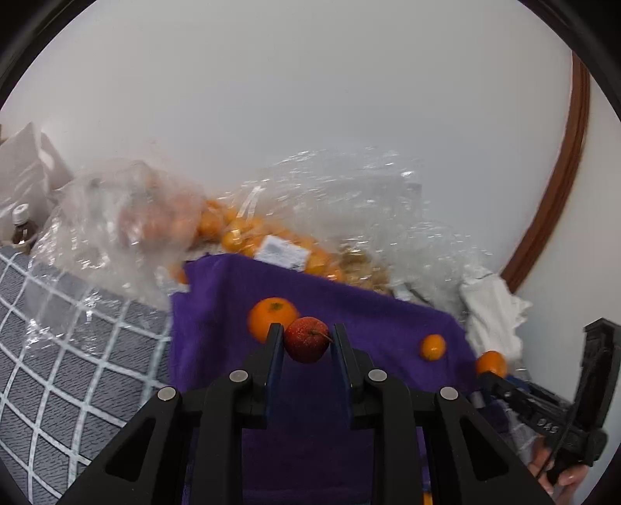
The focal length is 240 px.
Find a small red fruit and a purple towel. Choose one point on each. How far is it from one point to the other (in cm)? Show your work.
Small red fruit: at (307, 339), depth ≈ 11.2 cm
Purple towel: at (307, 458), depth ≈ 12.8 cm
Offset in the image plane ≈ 9.8 cm
Depth offset = 12.8 - 11.2 = 1.6 cm
Distance = √(offset in the image plane² + depth offset²) = √(9.8² + 1.6²) = 9.9 cm
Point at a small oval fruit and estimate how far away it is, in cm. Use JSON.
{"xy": [432, 346], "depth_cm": 25.1}
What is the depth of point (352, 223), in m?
0.346
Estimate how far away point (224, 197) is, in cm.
30.6
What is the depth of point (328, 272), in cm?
30.7
